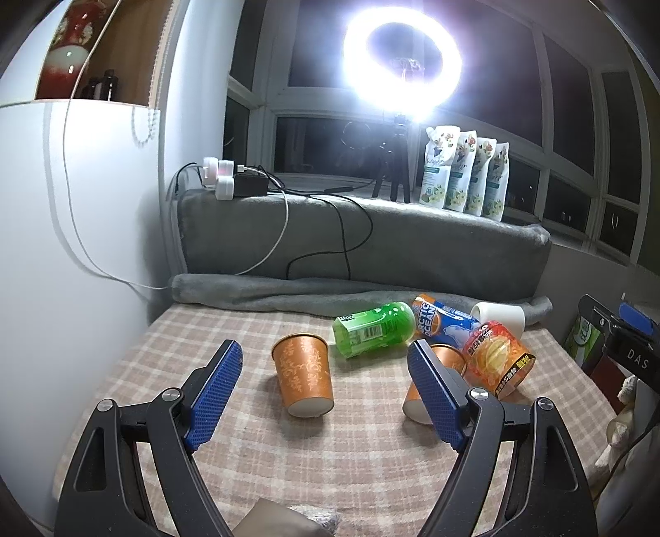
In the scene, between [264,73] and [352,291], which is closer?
[352,291]

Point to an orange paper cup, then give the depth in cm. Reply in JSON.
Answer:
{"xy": [304, 378], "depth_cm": 25.0}

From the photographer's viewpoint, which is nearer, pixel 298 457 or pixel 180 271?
pixel 298 457

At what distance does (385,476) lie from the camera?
7.44 inches

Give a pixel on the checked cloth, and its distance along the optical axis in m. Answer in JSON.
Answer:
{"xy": [314, 467], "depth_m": 0.199}

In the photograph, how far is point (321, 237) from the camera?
0.449 meters

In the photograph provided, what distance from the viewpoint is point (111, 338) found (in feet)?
1.020

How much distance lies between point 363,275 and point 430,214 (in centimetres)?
17.0

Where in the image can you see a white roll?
[501, 316]

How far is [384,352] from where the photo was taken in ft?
1.228

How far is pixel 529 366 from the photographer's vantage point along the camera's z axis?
0.839 feet

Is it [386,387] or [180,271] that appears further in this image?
[180,271]

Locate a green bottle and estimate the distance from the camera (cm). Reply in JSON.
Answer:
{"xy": [373, 329], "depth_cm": 34.7}

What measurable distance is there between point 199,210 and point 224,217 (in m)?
0.057

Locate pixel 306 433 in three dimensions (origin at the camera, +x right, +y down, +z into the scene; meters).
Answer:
(-0.021, 0.172, 0.238)

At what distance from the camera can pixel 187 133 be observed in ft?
1.516

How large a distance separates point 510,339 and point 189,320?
0.510 meters

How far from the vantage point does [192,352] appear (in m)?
0.331

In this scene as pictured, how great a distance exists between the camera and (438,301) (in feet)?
1.323

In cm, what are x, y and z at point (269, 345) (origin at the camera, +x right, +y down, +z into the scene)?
(-8.5, 10.7, 36.9)

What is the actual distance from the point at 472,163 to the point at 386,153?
0.856ft

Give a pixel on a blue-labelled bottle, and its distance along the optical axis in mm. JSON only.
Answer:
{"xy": [444, 320], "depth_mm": 368}
